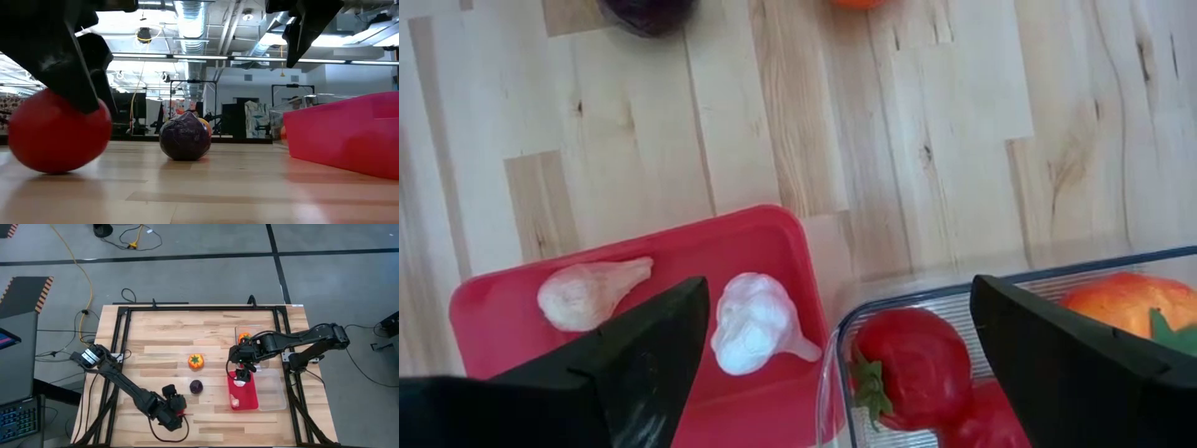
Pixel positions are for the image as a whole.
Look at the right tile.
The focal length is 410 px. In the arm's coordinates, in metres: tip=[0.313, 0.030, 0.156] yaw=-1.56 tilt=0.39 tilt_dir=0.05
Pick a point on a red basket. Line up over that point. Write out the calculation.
Red basket: pixel (500, 328)
Going straight down, the gripper lands at: (823, 263)
Gap right in the image ≈ -0.177 m
Gap up in the image ≈ -0.034 m
Image right, in the arm's axes = (cos(yaw), sin(yaw)) = (cos(-1.56), sin(-1.56)) = (0.011, -1.000)
Image up, in the arm's axes = (-sin(yaw), cos(yaw)) = (1.000, 0.011)
Move = gap right × image right + gap up × image up = -0.177 × (0.011, -1.000) + (-0.034) × (1.000, 0.011) = (-0.036, 0.177) m
Target = tip + move = (0.313, 0.030) + (-0.036, 0.177) = (0.277, 0.207) m
Distance to move = √((-0.036)² + 0.177²) = 0.181 m
Already lined up (within 0.02 m)? 0.181 ≥ 0.02, so no
